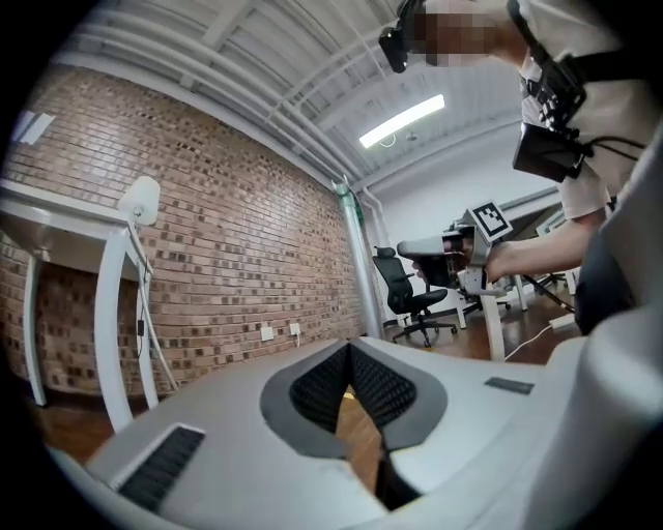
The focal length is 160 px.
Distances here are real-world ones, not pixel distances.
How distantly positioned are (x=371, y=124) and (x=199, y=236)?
2.592 m

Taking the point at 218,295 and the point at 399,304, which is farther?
the point at 399,304

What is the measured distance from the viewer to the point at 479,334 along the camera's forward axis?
99.3cm

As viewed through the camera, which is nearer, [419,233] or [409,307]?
[409,307]

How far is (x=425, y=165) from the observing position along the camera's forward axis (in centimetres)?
207.6

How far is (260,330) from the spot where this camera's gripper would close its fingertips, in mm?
1119

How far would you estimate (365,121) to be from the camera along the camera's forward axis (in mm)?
1833

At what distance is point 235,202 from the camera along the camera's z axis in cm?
107.1

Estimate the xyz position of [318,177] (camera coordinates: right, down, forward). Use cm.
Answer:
(-34.4, -132.9, 226.1)

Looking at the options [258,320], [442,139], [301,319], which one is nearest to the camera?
[258,320]

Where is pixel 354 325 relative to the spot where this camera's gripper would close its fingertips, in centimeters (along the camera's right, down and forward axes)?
(17.4, 75.9, 179.1)

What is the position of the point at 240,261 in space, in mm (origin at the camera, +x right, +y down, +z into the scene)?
(-713, -5, 1007)

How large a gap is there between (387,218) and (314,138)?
1.909 m

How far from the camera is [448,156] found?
1881mm

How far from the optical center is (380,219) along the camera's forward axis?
281.0 cm

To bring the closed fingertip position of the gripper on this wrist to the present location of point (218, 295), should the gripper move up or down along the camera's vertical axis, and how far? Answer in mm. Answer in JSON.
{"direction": "down", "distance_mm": 156}

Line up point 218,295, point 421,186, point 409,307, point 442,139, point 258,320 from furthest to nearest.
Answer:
point 421,186 → point 442,139 → point 409,307 → point 258,320 → point 218,295

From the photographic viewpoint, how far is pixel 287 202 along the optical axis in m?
1.567

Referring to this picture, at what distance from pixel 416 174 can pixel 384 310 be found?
2676 mm

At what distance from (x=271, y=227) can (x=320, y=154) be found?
63.01 inches

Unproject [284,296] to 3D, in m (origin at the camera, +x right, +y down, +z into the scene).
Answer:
(-0.462, 0.286, 1.228)

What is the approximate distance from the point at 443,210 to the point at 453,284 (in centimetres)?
278.6

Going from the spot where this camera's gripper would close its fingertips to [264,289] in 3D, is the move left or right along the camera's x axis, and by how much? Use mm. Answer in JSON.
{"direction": "left", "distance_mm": 581}

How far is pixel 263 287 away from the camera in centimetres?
110.3

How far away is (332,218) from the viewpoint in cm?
222.3

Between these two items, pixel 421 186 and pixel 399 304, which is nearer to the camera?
pixel 399 304

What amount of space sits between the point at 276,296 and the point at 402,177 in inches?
101.37
